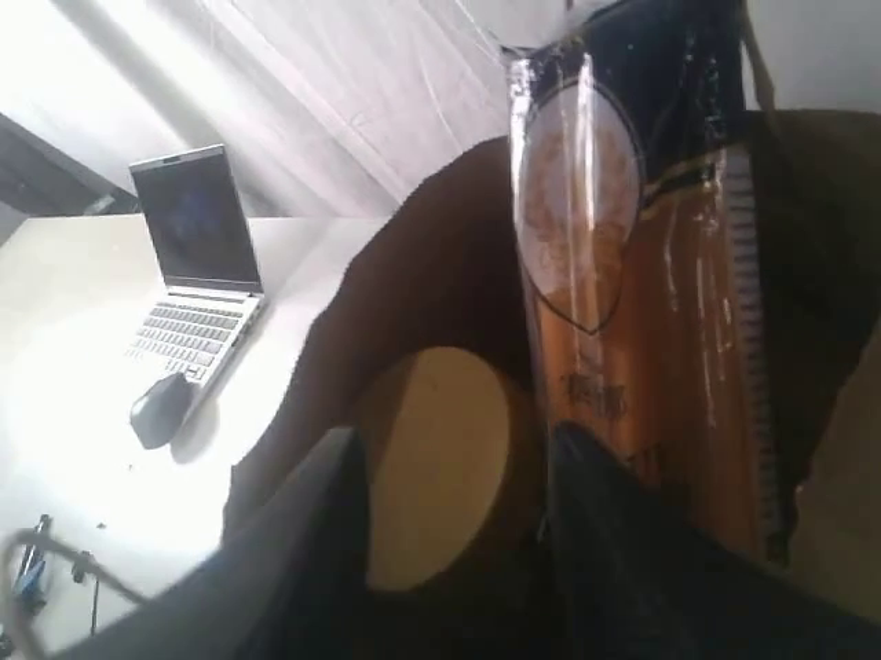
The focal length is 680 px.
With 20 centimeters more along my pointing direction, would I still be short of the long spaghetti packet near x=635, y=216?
no
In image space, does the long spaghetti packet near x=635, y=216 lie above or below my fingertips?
above
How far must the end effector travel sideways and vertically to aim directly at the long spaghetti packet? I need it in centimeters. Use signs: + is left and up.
[-5.4, 2.9]
